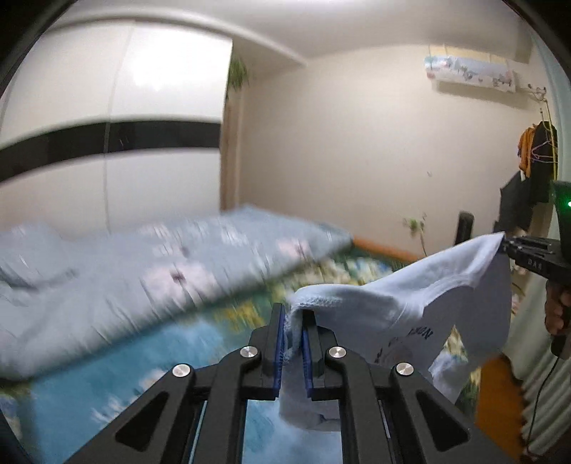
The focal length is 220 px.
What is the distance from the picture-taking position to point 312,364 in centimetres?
7.2

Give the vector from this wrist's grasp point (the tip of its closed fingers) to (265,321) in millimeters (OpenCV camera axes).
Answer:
(-61, 153, 434)

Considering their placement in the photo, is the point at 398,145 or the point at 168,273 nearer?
the point at 168,273

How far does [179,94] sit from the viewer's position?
1.312m

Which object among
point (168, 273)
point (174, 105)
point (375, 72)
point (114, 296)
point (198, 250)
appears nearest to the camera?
point (114, 296)

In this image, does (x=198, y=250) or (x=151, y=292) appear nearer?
(x=151, y=292)

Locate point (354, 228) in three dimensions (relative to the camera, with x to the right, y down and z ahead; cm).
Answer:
(72.4, -24.3, 233.1)

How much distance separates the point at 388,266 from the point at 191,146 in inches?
68.25

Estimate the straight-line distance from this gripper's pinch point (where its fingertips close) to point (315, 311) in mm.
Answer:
34

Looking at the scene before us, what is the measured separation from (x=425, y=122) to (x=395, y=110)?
32.9cm

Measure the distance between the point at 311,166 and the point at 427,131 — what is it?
1422 mm

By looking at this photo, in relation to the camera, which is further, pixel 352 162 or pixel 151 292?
pixel 352 162

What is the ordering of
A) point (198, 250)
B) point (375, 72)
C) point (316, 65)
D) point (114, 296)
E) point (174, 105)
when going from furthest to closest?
point (316, 65), point (375, 72), point (174, 105), point (198, 250), point (114, 296)

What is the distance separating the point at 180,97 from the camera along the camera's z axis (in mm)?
1332

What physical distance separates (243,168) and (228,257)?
9.927 ft

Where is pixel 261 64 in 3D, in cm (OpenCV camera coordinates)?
(-39.1, -271.1, 230.7)

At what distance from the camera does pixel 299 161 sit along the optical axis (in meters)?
2.616

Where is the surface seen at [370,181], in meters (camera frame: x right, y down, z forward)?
(0.845, -0.711, 2.075)

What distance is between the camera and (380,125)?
181.6 cm

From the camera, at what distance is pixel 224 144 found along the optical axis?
3.297 m

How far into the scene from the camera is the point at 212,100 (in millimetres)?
1558

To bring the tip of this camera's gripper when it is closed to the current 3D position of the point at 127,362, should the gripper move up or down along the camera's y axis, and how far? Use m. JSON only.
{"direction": "down", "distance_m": 0.221}

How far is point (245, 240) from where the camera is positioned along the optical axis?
0.908 m

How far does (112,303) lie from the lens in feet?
1.449

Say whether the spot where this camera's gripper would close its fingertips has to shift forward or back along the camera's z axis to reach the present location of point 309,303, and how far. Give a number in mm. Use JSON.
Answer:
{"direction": "back", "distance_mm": 32}

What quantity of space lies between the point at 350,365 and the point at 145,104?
76.98 inches

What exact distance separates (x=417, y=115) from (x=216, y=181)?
203.7 centimetres
